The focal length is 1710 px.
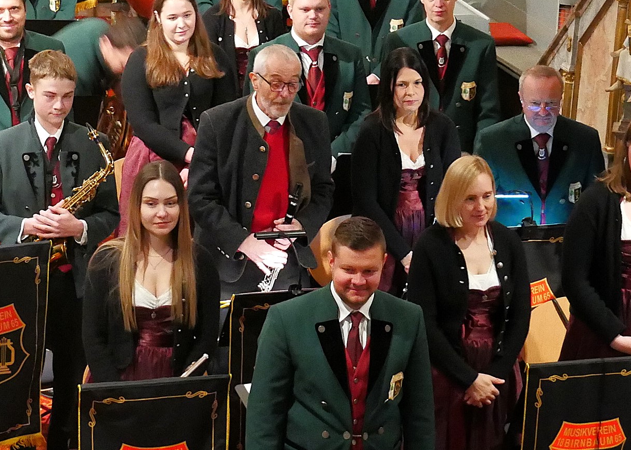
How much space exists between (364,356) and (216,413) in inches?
27.3

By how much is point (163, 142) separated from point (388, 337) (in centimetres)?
212

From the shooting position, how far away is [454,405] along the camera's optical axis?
539cm

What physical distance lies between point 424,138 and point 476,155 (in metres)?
0.32

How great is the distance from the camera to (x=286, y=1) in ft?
24.1

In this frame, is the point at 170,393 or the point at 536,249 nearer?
the point at 170,393

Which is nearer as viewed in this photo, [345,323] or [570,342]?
[345,323]

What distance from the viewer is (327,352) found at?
4.52 metres

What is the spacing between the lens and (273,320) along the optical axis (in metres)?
4.48

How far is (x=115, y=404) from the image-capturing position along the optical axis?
194 inches

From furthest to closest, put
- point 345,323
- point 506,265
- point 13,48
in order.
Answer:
point 13,48 → point 506,265 → point 345,323

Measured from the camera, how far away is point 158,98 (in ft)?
21.4

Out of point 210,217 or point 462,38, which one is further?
point 462,38

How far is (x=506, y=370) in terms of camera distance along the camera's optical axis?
5414 millimetres

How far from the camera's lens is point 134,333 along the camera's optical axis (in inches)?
207

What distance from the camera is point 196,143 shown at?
19.6 ft

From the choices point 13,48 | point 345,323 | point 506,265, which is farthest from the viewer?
point 13,48

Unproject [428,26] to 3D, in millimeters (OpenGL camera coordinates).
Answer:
(466, 815, -7014)

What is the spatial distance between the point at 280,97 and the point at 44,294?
1050 millimetres

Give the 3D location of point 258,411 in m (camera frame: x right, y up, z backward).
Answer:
(-0.15, -0.49, -4.51)

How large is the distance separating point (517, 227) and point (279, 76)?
1191 mm

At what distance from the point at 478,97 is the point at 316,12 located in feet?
2.85

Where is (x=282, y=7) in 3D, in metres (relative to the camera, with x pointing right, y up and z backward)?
(-0.16, 1.06, -8.31)
